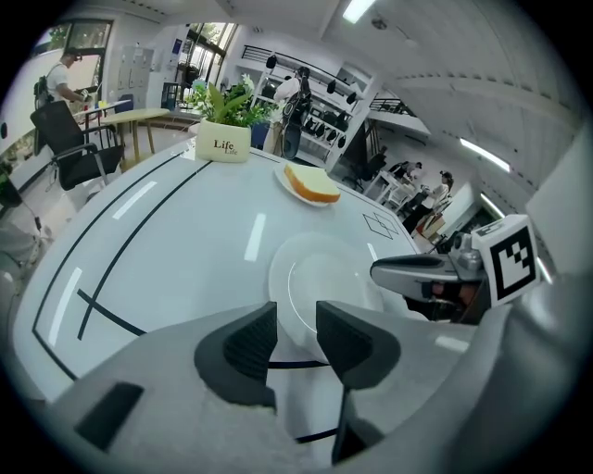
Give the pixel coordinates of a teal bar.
I can't spot any teal bar.
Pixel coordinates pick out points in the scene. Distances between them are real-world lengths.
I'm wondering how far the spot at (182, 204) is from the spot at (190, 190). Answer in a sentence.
The Euclidean distance from the spot at (190, 190) to the spot at (182, 204) measures 3.4 centimetres.
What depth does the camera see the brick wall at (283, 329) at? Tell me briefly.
This photo doesn't show any brick wall.
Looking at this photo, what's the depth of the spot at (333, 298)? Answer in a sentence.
The range from the camera to the spot at (333, 298) is 15.2 centimetres.
